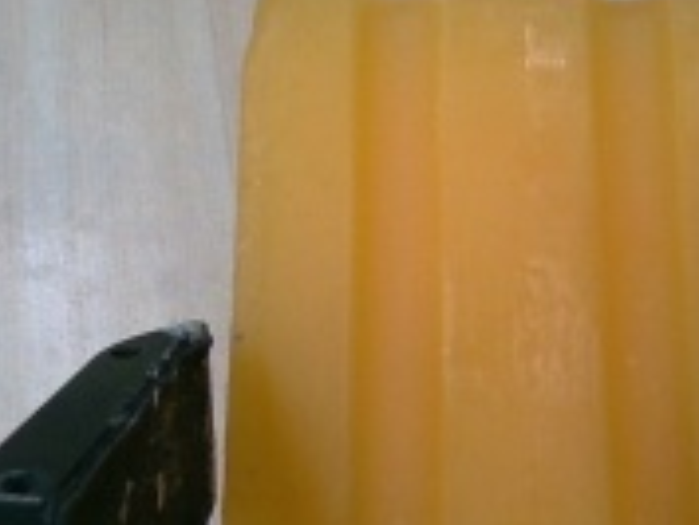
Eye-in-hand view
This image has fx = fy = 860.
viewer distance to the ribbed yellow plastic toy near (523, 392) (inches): 4.0
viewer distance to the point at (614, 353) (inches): 4.1
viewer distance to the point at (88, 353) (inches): 7.7
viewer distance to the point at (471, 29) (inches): 4.5
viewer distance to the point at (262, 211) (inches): 4.5
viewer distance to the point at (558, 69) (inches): 4.4
